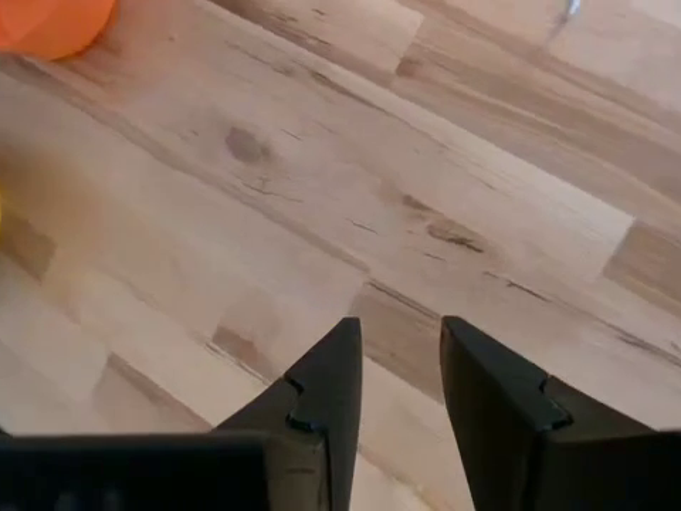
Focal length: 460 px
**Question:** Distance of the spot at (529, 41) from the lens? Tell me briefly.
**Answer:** The camera is separated from the spot at (529, 41) by 22.8cm.

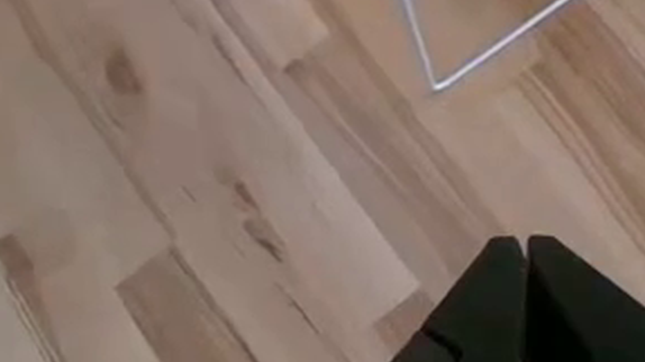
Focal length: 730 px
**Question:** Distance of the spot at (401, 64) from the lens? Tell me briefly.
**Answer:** The camera is separated from the spot at (401, 64) by 40.0cm.

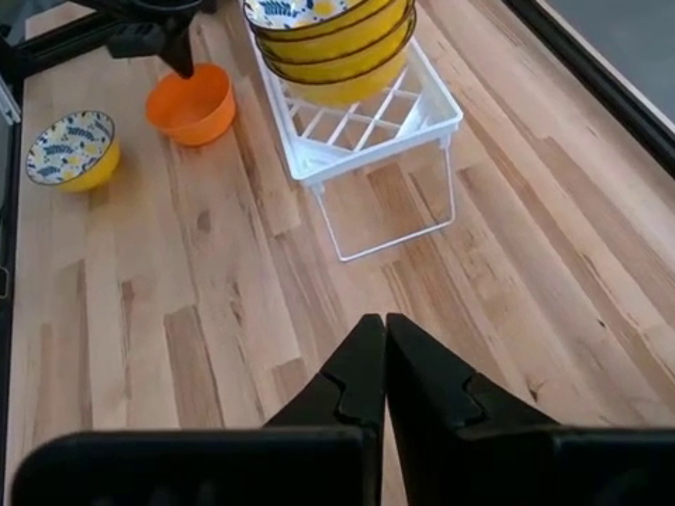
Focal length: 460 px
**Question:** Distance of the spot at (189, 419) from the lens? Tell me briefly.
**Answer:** The camera is separated from the spot at (189, 419) by 43.4cm.

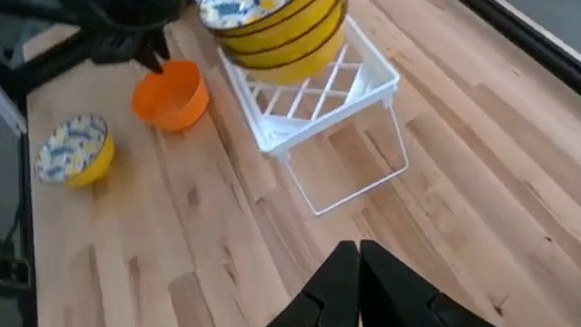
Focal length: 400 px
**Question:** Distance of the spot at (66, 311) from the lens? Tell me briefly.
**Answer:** The camera is separated from the spot at (66, 311) by 52.9cm.

